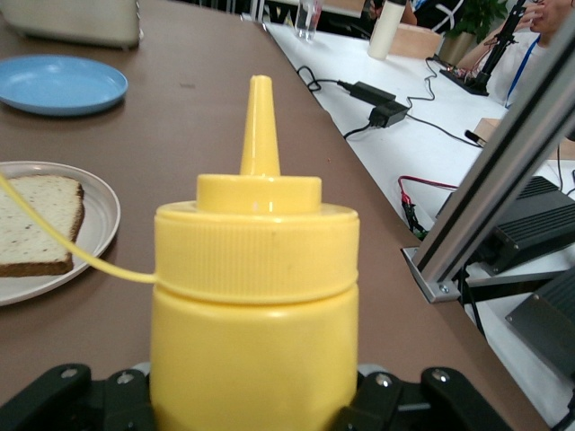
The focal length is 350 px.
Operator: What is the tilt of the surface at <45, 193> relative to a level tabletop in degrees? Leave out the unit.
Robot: 3
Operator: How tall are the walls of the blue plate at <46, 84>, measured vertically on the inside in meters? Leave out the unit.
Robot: 0.02
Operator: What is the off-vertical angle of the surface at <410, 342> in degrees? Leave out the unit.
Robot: 90
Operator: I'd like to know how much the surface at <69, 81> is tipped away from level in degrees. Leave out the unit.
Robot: 5
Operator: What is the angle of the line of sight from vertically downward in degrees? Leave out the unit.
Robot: 51
